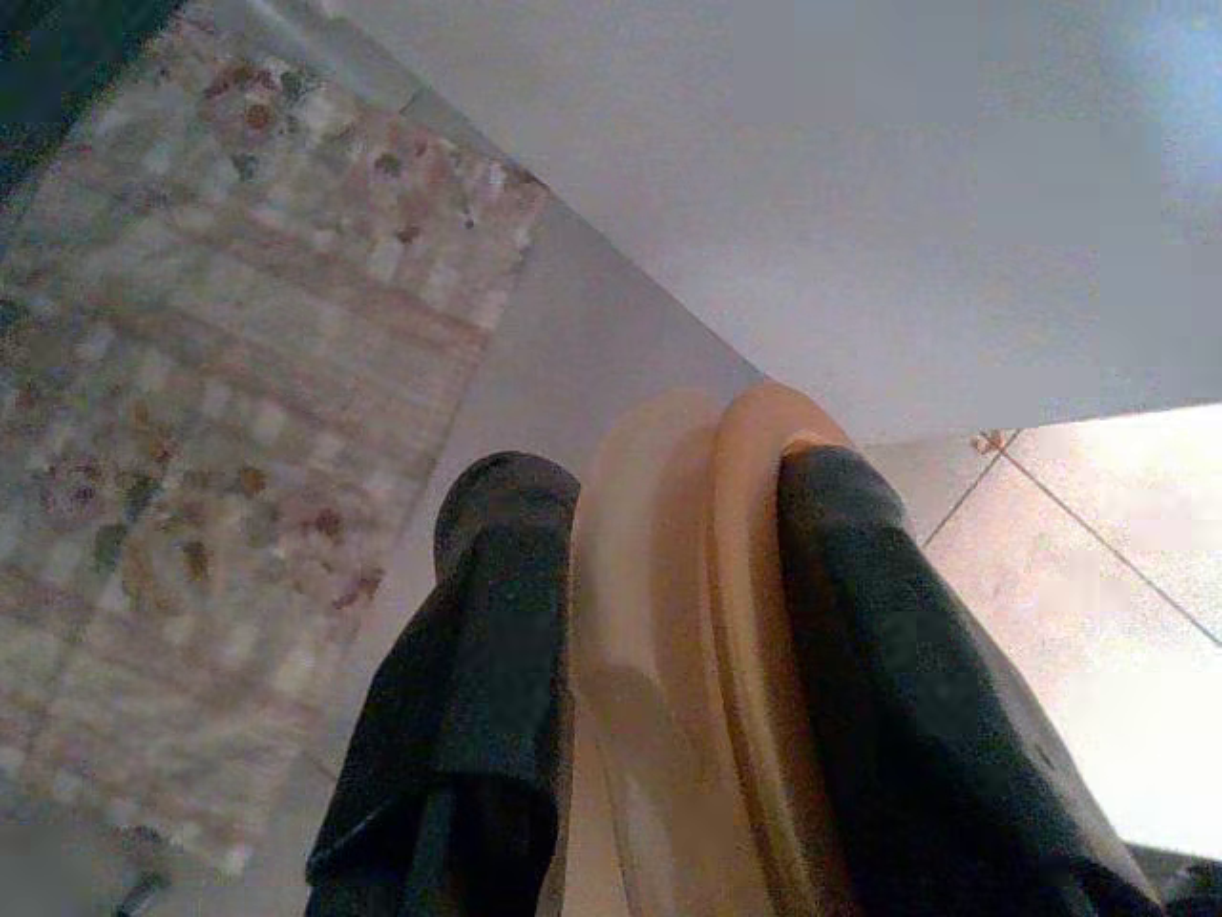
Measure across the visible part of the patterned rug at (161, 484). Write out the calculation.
Real span: about 62.7 cm
Opposite edges: (25, 786), (341, 91)
Apparent span = sqrt((341 - 25)^2 + (786 - 91)^2) = 763 px
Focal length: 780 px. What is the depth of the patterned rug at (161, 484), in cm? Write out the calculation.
Depth = focal length * real span / apparent span = 780 * 62.7 / 763 = 64.1 cm
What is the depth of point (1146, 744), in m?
0.67
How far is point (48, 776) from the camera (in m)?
0.63
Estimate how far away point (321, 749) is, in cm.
64.2
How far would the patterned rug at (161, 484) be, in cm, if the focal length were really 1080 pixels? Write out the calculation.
Depth = focal length * real span / apparent span = 1080 * 62.7 / 763 = 88.7 cm
